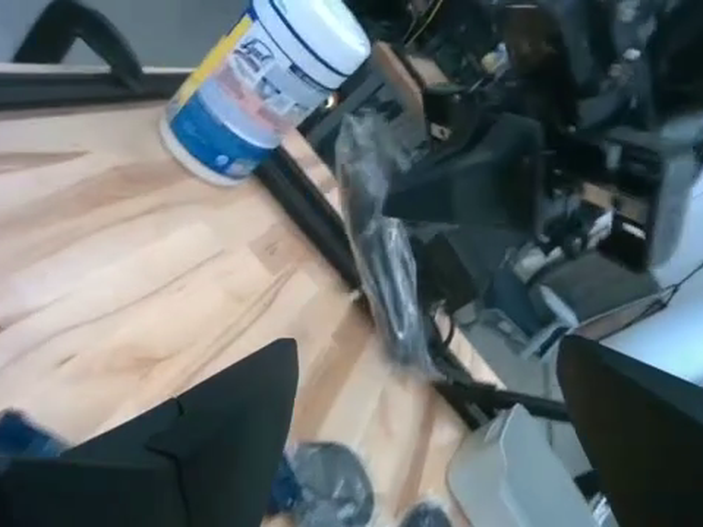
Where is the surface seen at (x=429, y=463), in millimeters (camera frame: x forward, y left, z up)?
(524, -89, -225)

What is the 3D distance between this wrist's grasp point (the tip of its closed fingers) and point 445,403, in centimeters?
55.4

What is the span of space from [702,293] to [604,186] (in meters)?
4.777

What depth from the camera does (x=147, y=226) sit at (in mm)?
421

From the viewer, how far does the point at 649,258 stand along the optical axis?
185 mm

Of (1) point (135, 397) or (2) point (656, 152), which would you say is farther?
(1) point (135, 397)

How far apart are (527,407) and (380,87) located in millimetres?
1493

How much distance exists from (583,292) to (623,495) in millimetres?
2417

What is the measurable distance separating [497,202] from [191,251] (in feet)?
0.993

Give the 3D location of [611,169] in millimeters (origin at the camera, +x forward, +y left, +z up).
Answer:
(200, -115, 42)

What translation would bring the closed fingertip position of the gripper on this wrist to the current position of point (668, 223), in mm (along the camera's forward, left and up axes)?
(71, -108, 36)

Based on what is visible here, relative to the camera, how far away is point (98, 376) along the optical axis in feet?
1.044

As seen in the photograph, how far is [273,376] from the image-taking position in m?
0.089

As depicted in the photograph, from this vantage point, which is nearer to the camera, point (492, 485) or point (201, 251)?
point (201, 251)

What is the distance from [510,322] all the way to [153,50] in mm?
2119

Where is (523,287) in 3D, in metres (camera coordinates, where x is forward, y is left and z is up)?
(2.438, -0.911, -0.128)

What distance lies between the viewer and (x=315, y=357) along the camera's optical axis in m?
0.485

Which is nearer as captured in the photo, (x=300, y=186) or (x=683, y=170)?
(x=683, y=170)

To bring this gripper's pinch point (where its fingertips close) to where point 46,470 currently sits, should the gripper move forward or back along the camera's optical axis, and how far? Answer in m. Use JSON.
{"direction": "back", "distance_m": 0.068}

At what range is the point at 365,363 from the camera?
1.778 ft

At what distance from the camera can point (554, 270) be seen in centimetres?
236.7

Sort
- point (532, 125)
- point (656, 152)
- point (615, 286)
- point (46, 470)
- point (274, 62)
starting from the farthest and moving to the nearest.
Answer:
point (615, 286)
point (274, 62)
point (532, 125)
point (656, 152)
point (46, 470)

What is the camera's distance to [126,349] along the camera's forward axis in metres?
0.344

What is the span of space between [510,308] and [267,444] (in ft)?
7.479

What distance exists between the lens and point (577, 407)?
94 millimetres

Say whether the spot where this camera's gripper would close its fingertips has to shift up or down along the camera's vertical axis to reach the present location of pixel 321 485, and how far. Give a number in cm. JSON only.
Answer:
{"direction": "down", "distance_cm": 16.0}

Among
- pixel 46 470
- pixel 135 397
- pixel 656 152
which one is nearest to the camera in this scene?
pixel 46 470
